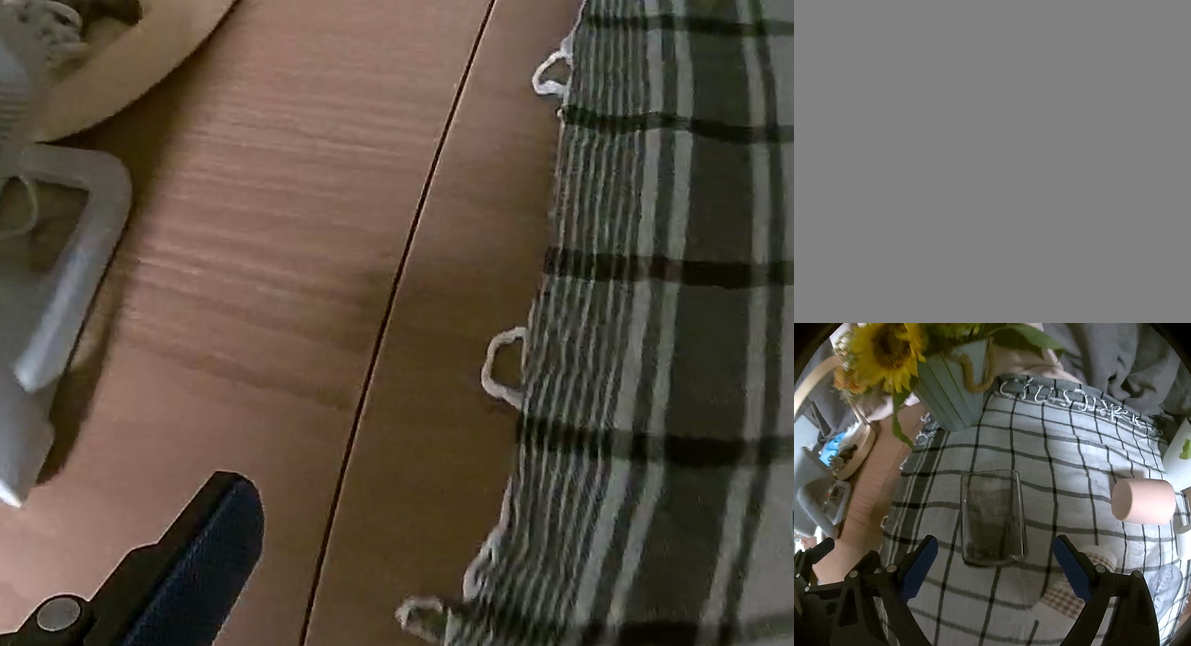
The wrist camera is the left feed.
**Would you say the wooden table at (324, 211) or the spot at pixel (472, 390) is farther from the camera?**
the wooden table at (324, 211)

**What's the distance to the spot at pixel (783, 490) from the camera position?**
roughly 14.8 centimeters

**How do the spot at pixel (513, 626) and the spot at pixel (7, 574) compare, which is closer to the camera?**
the spot at pixel (513, 626)

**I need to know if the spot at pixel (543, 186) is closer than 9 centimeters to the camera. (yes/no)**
no

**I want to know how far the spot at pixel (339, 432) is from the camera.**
roughly 19.6 centimeters

